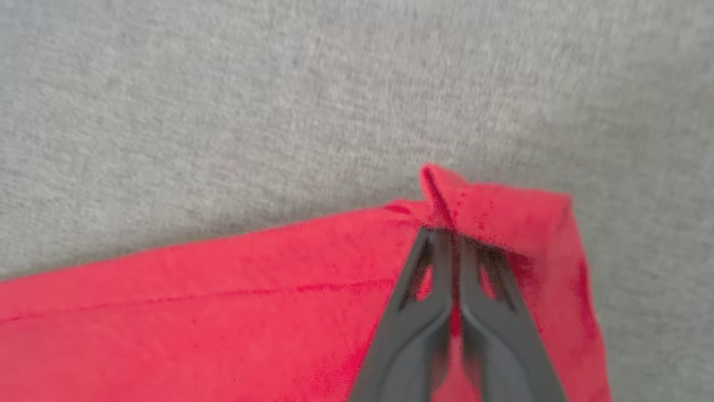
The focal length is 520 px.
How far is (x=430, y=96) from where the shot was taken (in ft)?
0.489

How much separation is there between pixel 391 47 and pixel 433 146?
0.105ft

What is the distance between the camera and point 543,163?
5.46 inches

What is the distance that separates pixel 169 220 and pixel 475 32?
0.111 metres

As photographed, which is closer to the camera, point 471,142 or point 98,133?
point 471,142

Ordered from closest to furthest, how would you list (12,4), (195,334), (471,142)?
1. (471,142)
2. (195,334)
3. (12,4)

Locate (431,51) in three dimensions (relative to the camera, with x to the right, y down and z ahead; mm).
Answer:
(22, -43, 149)

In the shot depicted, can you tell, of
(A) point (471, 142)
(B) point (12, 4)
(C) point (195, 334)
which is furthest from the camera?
(B) point (12, 4)

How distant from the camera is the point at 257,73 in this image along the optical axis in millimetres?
166

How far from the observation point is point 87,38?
18.5 cm

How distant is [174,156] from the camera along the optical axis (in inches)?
6.86

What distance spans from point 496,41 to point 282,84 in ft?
0.215

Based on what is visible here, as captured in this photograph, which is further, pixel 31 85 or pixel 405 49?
pixel 31 85

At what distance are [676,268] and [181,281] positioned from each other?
14.7cm

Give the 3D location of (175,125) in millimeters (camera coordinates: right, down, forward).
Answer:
(-56, -24, 174)

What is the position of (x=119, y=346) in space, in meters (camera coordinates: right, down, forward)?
(-0.076, 0.047, 0.182)

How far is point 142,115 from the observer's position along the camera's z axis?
17.8cm

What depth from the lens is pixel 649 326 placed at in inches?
5.15

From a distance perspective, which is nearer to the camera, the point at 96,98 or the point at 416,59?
the point at 416,59

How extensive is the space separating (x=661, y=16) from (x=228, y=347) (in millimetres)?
160

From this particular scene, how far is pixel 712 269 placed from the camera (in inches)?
4.95

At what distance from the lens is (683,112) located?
0.128 m

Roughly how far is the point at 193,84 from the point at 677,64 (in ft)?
0.471
